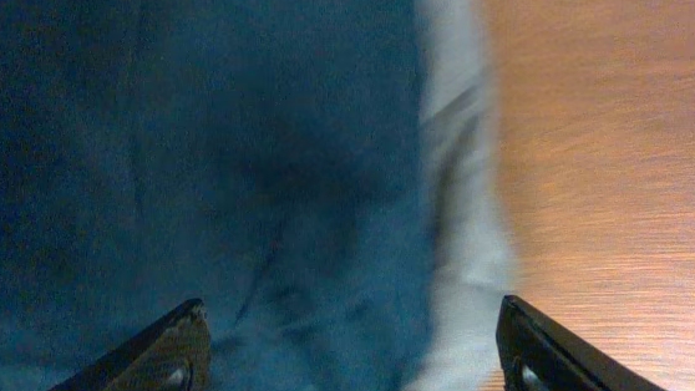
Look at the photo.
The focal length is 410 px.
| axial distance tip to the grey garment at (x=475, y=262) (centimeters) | 8.2 |
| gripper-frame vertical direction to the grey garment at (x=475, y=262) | down |
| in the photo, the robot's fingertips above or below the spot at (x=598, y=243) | below |
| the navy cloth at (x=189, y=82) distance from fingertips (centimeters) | 17.1 |
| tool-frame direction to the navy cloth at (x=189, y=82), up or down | up |
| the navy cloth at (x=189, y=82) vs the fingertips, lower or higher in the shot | higher |
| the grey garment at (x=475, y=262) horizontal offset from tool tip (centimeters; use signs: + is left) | -5.7 |
